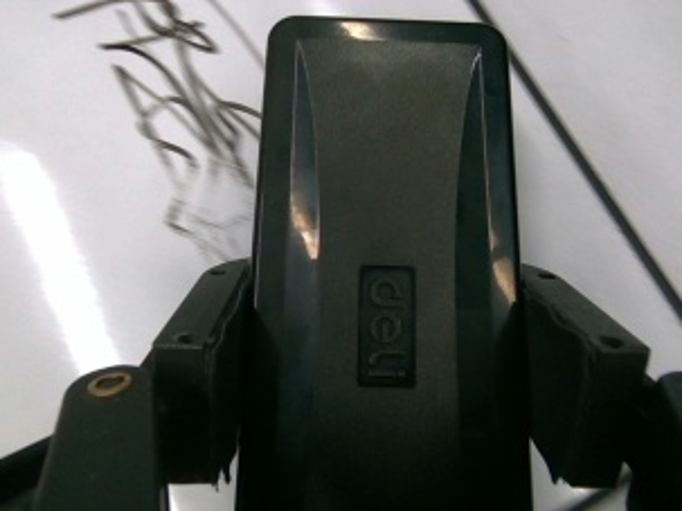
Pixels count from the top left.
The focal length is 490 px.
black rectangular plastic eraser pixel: (379, 214)
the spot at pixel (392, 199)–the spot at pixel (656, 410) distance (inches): 1.9
